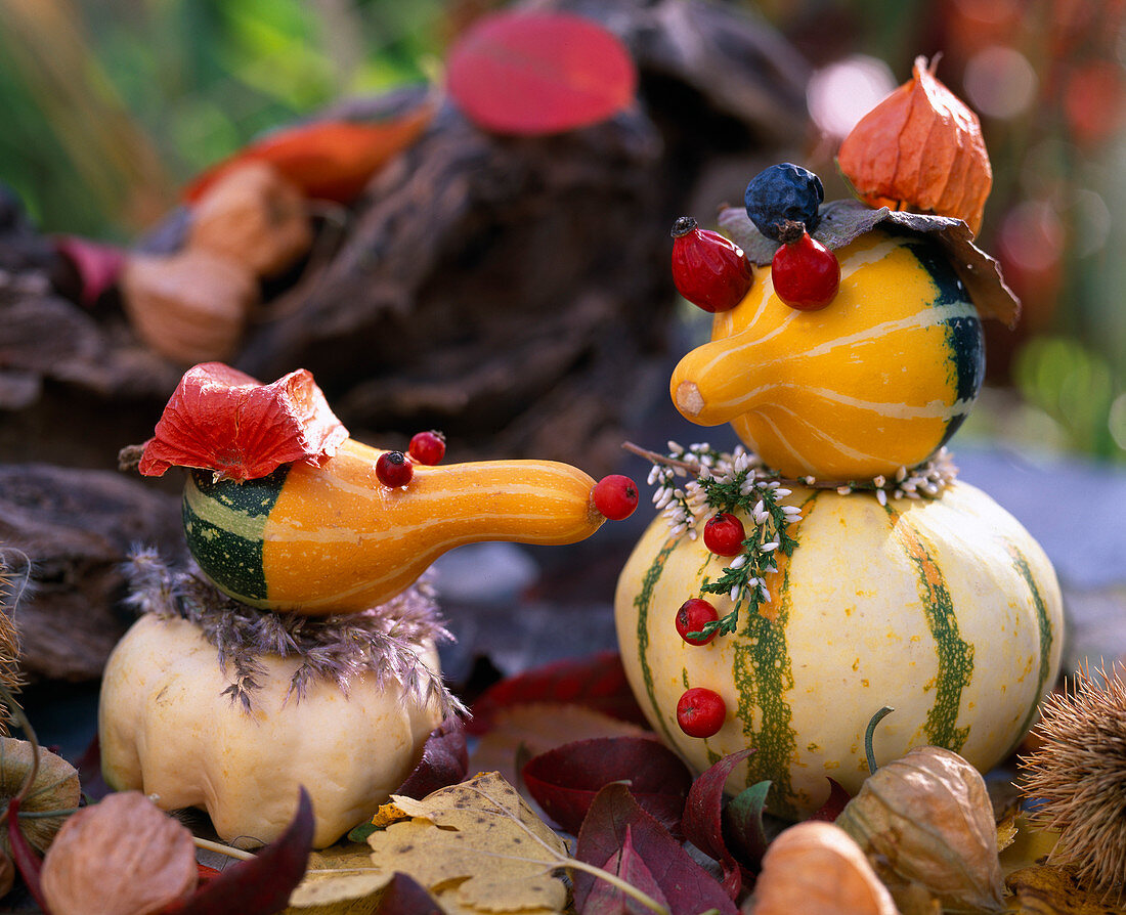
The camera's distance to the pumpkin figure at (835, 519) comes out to 338 millimetres.
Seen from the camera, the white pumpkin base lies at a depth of 321 millimetres.
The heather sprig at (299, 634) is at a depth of 338 millimetres.
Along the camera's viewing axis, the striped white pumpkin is 319 millimetres out.
